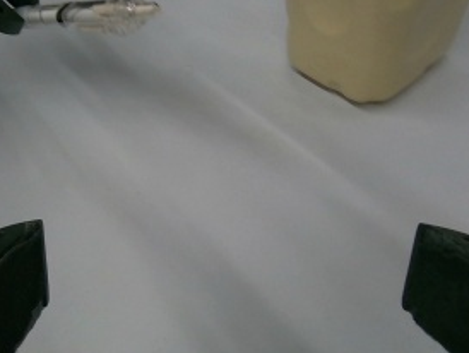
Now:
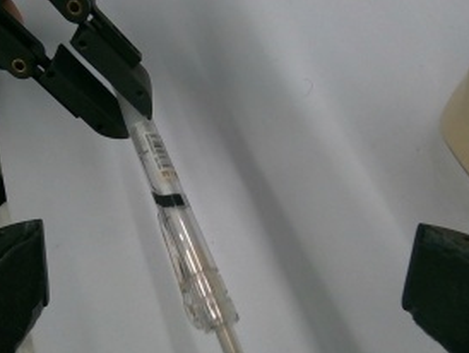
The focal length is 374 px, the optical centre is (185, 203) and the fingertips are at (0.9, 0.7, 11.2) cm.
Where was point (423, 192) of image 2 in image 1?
[297, 109]
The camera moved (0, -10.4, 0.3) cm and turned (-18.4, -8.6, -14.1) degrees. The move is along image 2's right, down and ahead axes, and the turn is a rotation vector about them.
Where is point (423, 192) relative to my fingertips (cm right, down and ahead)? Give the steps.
Same point in image 1: (297, 109)
Lens distortion: small
Corrected for the turn = (297, 109) rotated by (18.4, 8.6, 14.1) degrees = (424, 1)
Shift in y = 1 − 192 = -191 px
Pixels from centre = 1 − 203 = -202 px
Depth = (focal length × move down − pixels from centre × move ahead) ÷ shift = (374 × (-10.4) − (-202) × 0.3) ÷ (-191) = (-3889.6 − (-60.6)) ÷ (-191) = -3829 ÷ (-191) = 20.0 cm
Right of the camera = (x − centre x) × depth ÷ focal length = (423 − 185) × 20.0 ÷ 374 = 12.7 cm
Down from the camera = (y − centre y) × depth ÷ focal length = (192 − 203) × 20.0 ÷ 374 = -0.6 cm
From the fingertips = (right, down, depth) − fingertips = (12.7, -0.6, 20.0) − (0.9, 0.7, 11.2) = (11.8, -1.3, 8.8) cm
Between the fingers? no
